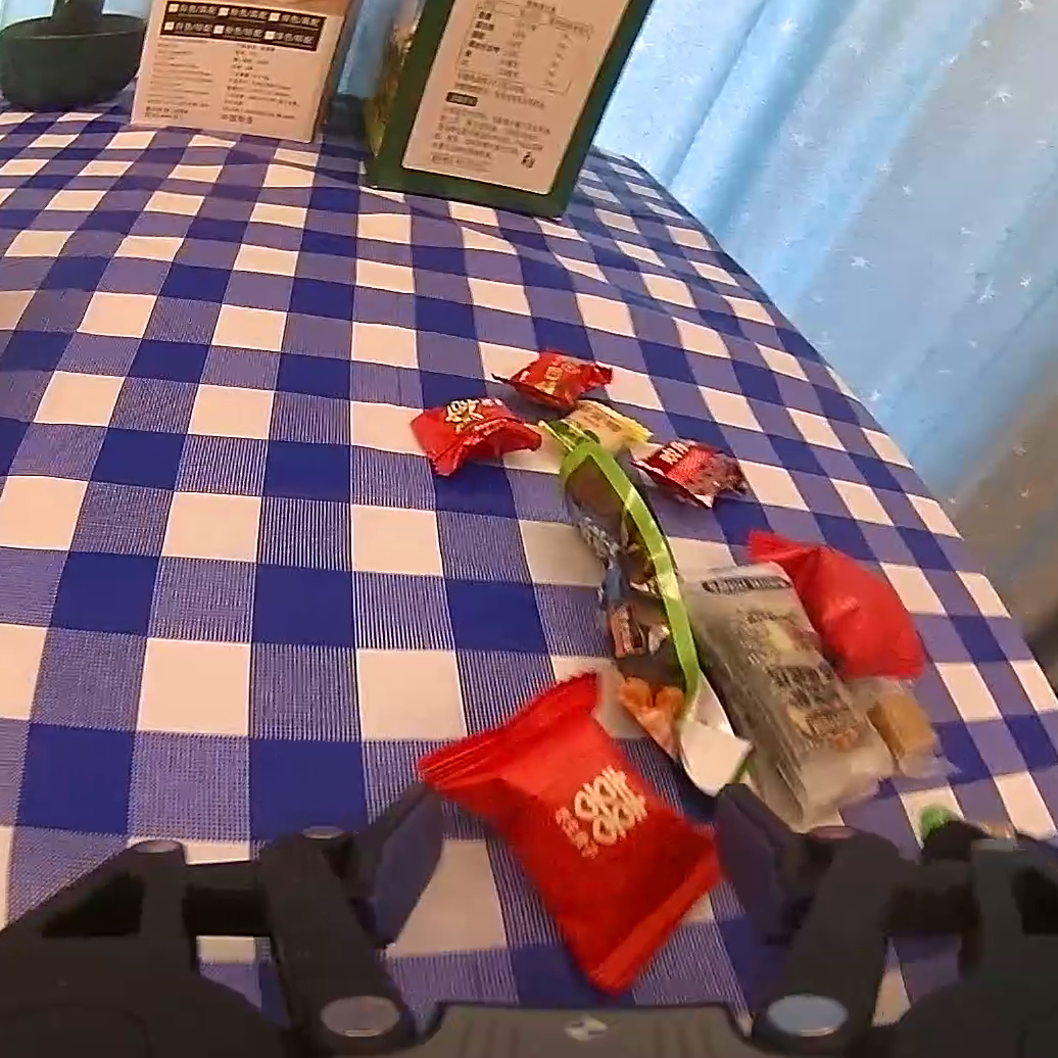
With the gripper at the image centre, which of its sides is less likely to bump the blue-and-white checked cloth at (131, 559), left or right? right
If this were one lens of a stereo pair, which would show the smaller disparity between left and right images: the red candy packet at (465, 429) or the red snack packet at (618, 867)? the red candy packet
